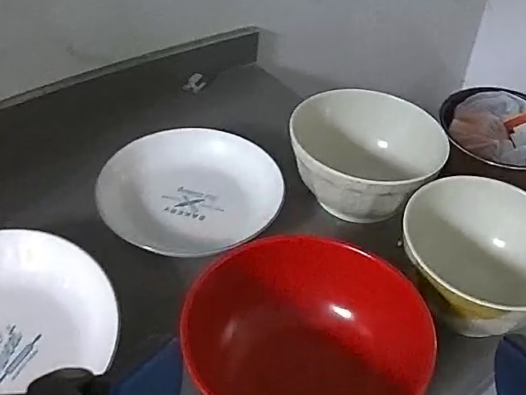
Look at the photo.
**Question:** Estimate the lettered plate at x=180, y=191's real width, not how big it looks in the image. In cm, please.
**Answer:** 17.8

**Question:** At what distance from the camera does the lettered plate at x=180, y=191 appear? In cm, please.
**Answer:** 57.5

